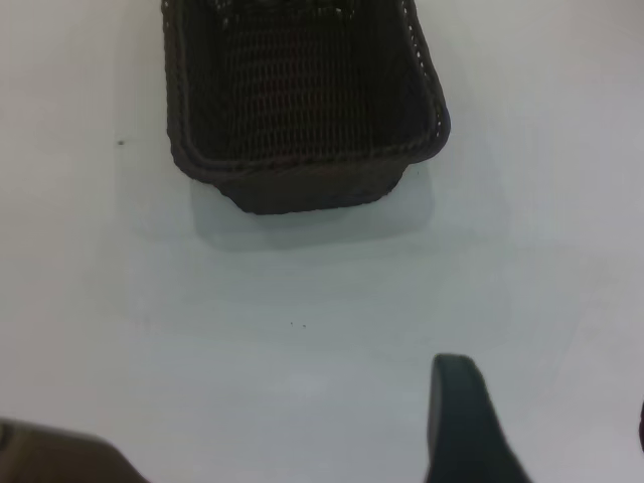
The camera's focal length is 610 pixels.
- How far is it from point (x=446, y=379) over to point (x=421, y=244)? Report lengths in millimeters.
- It's about 393 mm.
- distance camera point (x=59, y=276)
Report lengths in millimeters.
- That's 471 mm.
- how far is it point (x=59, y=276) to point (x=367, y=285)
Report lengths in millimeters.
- My estimate is 237 mm.
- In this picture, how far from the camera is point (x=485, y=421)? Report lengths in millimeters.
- About 99 mm.
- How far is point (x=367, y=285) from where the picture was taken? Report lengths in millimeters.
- Roughly 480 mm.
